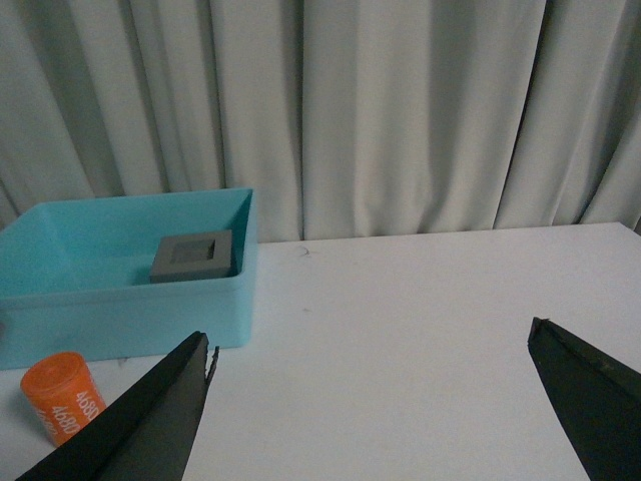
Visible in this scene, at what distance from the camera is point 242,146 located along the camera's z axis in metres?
0.562

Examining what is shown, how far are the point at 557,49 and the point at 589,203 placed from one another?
0.908ft

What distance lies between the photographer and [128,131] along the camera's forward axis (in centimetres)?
53.7

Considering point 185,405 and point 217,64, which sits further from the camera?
point 217,64

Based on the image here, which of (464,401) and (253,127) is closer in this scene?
(464,401)

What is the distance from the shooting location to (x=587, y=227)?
66.4 centimetres

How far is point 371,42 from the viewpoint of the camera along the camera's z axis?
495mm

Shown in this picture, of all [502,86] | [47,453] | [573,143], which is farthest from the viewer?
[573,143]

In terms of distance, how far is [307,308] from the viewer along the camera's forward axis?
1.687ft

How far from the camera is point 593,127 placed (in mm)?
581

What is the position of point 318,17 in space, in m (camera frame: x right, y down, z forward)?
(-0.002, -0.271, 0.472)

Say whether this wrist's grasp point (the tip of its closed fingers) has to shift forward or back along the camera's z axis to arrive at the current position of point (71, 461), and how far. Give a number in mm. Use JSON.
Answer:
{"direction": "back", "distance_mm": 39}

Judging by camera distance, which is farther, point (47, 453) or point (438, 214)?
point (438, 214)

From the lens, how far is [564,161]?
0.588 meters

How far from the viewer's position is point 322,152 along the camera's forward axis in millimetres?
573

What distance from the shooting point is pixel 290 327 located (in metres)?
0.486

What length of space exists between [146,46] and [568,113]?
563 mm

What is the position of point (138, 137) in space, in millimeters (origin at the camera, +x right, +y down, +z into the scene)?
(-251, -148, 547)

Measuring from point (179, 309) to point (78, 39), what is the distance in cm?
34.8

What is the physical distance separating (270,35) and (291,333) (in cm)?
36.8

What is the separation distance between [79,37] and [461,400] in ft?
1.913

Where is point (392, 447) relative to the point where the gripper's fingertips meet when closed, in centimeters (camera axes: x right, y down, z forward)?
(5.5, 15.6, 25.1)

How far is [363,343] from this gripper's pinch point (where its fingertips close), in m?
0.373

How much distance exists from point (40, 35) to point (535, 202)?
73.2 cm

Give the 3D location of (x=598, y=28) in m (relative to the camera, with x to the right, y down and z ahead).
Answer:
(0.343, -0.268, 0.488)

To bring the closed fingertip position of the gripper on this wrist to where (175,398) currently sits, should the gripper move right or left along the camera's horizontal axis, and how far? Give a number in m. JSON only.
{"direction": "left", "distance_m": 0.037}

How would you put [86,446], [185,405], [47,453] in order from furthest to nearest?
[47,453] → [185,405] → [86,446]
